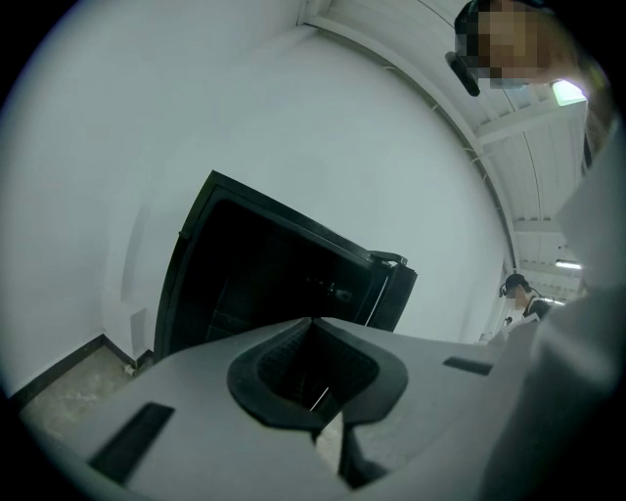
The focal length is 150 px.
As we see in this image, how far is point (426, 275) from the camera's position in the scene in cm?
79.4

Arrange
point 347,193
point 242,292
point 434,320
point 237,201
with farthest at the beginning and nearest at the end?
point 434,320, point 347,193, point 242,292, point 237,201

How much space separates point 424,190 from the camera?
0.769 meters

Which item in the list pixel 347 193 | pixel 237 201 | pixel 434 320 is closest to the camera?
pixel 237 201

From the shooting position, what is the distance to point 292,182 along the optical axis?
1.960 feet

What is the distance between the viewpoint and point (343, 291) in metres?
0.314

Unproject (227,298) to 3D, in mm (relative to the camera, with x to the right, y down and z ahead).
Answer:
(-304, 181, 484)

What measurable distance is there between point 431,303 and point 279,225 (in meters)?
1.144

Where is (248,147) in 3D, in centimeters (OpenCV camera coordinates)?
(-26.7, -44.3, 53.7)

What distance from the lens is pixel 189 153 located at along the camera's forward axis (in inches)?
18.12

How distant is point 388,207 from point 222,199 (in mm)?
757

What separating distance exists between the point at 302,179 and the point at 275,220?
0.458m

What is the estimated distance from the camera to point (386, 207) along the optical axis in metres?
0.706

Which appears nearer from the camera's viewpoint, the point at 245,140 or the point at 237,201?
the point at 237,201

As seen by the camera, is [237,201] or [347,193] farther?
[347,193]

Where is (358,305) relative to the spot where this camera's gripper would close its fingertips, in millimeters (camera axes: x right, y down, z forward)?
(91, 64, 179)

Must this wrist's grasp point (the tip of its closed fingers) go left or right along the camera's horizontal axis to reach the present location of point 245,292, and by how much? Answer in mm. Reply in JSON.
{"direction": "left", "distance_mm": 243}

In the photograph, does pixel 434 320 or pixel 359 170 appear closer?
pixel 359 170

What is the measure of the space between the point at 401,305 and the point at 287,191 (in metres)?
0.566

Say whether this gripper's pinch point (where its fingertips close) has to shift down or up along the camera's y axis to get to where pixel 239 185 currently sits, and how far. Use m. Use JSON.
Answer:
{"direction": "up", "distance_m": 0.154}

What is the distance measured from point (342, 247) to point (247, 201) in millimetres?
176

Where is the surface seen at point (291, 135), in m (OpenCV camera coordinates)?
(-0.087, -0.528, 0.581)

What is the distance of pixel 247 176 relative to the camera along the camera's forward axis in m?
0.549

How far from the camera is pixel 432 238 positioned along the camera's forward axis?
79.6cm

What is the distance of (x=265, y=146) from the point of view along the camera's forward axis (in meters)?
0.556

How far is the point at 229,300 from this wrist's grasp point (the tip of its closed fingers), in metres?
0.504

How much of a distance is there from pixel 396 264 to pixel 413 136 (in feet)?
3.581
